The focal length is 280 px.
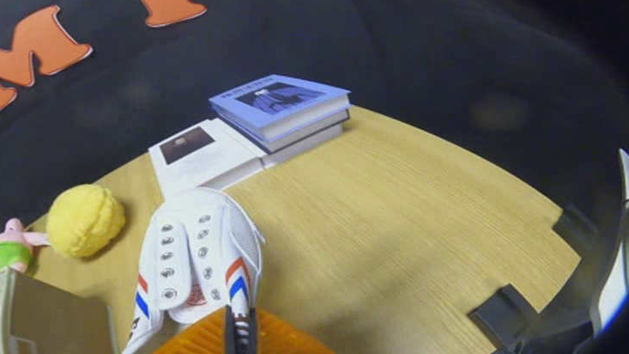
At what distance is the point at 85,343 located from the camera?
182 mm

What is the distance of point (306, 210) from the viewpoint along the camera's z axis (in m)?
0.36

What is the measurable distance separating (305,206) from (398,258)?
0.14 metres

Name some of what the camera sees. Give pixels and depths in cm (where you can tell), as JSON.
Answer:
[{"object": "wooden table", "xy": [397, 255], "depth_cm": 29.2}, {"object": "white sneaker", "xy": [199, 255]}, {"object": "beige storage box", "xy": [38, 340], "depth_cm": 12.0}, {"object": "yellow plush ball", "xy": [85, 220], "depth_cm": 31.2}, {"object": "blue book", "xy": [280, 107], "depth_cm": 43.3}, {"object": "white book", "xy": [200, 152], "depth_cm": 48.7}]

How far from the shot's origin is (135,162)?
0.58 meters

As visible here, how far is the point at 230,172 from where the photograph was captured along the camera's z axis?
0.43 m

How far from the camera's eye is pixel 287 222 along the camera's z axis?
1.162 ft

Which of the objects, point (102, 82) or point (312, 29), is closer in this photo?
point (102, 82)

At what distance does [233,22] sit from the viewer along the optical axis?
25.42 inches

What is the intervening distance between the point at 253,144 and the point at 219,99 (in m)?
0.17

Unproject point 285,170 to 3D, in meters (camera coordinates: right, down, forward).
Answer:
(-0.045, -0.012, 0.439)

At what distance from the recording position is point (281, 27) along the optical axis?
2.350 feet

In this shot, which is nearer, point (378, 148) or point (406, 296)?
point (406, 296)

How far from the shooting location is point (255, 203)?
39.1 cm

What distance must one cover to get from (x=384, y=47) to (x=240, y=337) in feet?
3.21

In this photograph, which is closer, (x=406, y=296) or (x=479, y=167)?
(x=406, y=296)

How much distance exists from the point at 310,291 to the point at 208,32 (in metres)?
0.74

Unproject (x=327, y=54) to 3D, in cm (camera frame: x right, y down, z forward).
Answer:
(6.5, -45.1, 83.3)
